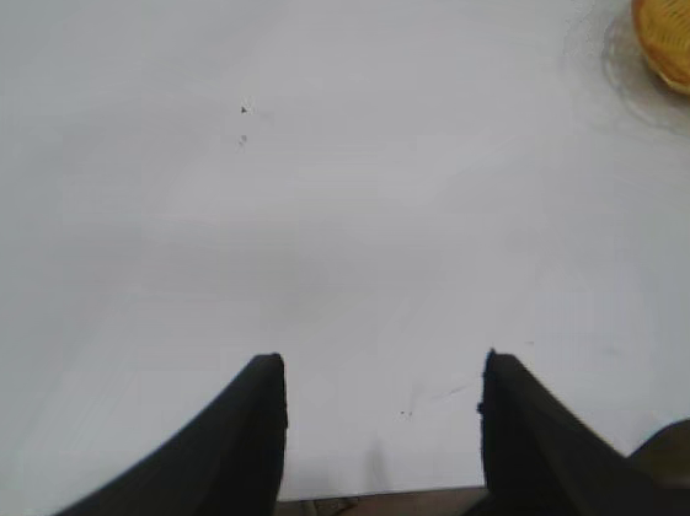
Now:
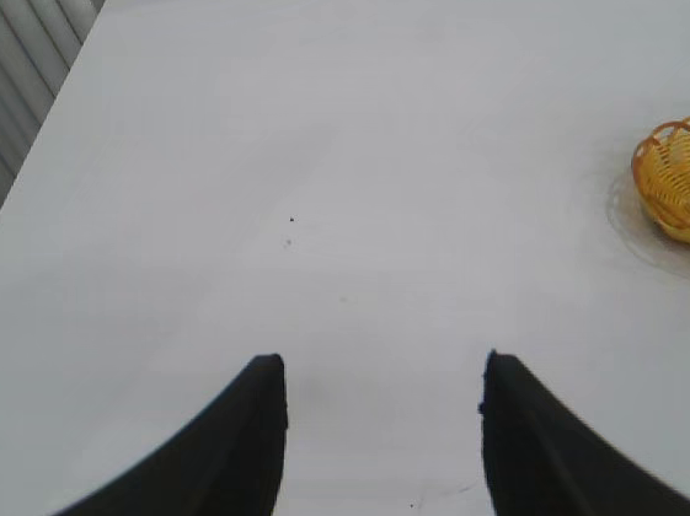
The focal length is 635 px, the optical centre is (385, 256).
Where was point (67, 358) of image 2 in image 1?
[19, 291]
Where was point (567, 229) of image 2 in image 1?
[557, 90]
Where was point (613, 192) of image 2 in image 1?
[608, 38]
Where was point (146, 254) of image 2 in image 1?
[86, 164]
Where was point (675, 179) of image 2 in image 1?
[681, 17]
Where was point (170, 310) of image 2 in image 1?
[122, 227]
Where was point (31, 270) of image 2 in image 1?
out of view
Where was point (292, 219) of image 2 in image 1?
[243, 109]
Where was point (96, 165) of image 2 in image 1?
[9, 58]
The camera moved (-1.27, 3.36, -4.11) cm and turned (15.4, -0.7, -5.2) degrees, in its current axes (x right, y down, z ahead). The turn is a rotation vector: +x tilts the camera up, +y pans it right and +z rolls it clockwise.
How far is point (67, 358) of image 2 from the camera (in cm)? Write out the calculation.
Same point in image 1: (19, 291)
Lens distortion: small
Without the rotation = (19, 291) rotated by (-15.4, 0.7, 5.2) degrees = (3, 433)
Shift in y = 433 - 358 = 75 px
Pixels from centre = 433 - 256 = 177 px
Depth = (focal length * move down - pixels from centre * move ahead) / shift = (635 * 3.36 - 177 * (-4.11)) / 75 = (2133.6 - (-727.47)) / 75 = 2861.07 / 75 = 38.1 cm
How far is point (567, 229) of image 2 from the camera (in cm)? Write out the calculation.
Same point in image 1: (557, 90)
Lens distortion: small
Without the rotation = (557, 90) rotated by (-15.4, 0.7, 5.2) degrees = (567, 280)
Shift in y = 280 - 229 = 51 px
Pixels from centre = 280 - 256 = 24 px
Depth = (focal length * move down - pixels from centre * move ahead) / shift = (635 * 3.36 - 24 * (-4.11)) / 51 = (2133.6 - (-98.64)) / 51 = 2232.24 / 51 = 43.8 cm
